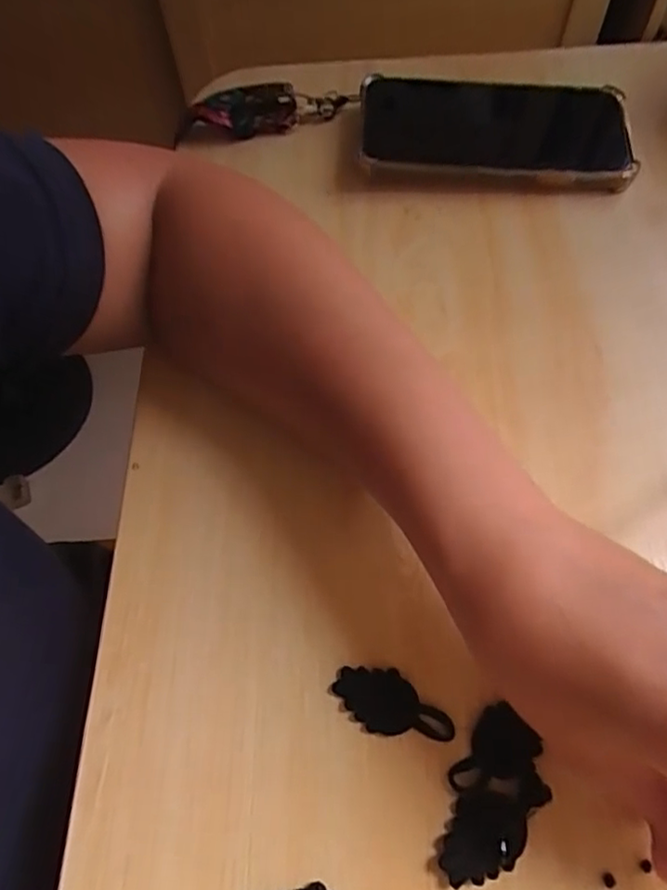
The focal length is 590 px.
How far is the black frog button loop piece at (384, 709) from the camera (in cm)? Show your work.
Edge pixels: (350, 666), (435, 741)
True size: about 4.2 cm
Size in pixels = sqrt((435 - 350)^2 + (741 - 666)^2) = 113 px
Depth = focal length * true size / size in pixels = 590 * 4.2 / 113 = 21.9 cm
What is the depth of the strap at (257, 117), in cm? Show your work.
Edge pixels: (181, 121), (361, 96)
True size: about 11.6 cm
Size in pixels = sqrt((361 - 181)^2 + (121 - 96)^2) = 182 px
Depth = focal length * true size / size in pixels = 590 * 11.6 / 182 = 37.6 cm
